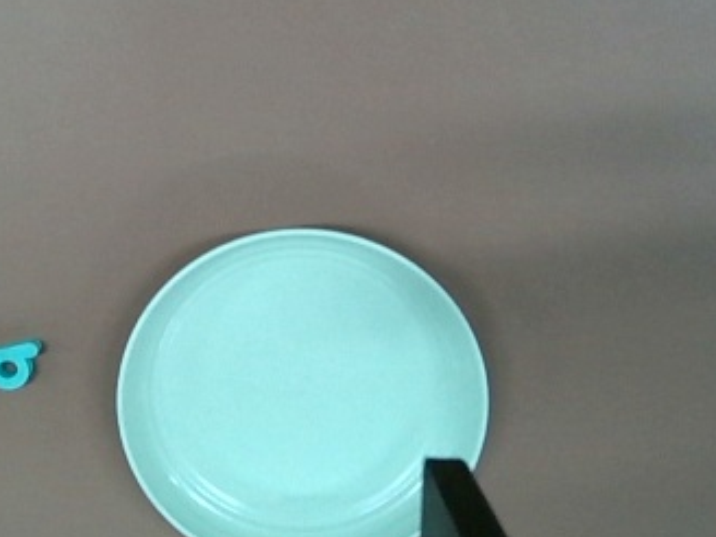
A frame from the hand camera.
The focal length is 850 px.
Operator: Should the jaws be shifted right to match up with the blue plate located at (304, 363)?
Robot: yes
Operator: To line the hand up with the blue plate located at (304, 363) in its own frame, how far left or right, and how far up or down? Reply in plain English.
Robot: The gripper should go 0.050 m to the right and 0.083 m down.
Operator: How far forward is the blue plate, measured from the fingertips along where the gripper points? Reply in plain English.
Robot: That'd be 0.298 m.
